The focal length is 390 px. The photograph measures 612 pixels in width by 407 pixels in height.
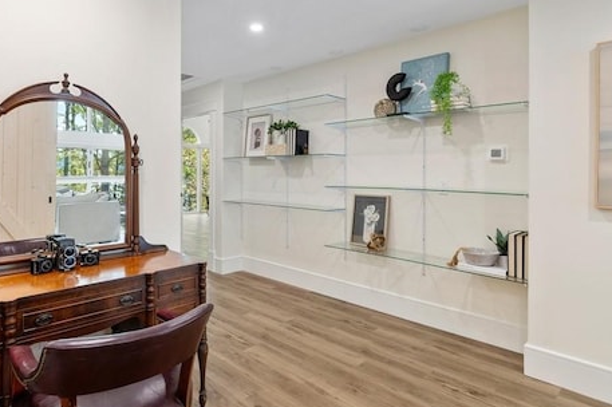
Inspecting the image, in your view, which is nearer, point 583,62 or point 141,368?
point 141,368

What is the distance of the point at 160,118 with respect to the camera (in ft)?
8.22

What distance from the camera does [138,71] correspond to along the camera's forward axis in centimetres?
240

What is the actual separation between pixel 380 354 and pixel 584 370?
1254 millimetres

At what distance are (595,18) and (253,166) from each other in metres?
3.75

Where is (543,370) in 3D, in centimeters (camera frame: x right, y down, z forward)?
(155, 109, 264)

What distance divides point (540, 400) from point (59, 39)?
346 centimetres

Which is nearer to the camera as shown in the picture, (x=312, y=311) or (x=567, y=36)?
(x=567, y=36)

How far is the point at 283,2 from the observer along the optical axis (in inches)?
111

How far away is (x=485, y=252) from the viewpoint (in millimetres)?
3064

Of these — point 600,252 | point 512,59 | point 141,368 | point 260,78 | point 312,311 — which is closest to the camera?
point 141,368

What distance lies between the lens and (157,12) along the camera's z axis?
8.12ft

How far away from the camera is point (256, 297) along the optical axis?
421 centimetres

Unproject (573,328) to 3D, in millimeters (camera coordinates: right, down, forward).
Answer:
(1686, 787, 2540)

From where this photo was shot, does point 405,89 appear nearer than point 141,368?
No

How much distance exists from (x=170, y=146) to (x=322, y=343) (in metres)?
1.89

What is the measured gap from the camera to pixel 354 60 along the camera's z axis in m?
4.03

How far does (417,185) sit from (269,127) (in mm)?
1954

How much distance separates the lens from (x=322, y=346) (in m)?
3.07

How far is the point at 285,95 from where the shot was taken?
4.71 m

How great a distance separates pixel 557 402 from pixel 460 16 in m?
2.76

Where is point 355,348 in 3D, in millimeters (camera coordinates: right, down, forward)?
(377, 1119, 3047)

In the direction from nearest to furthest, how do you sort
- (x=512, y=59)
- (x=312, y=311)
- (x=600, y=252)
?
(x=600, y=252) < (x=512, y=59) < (x=312, y=311)
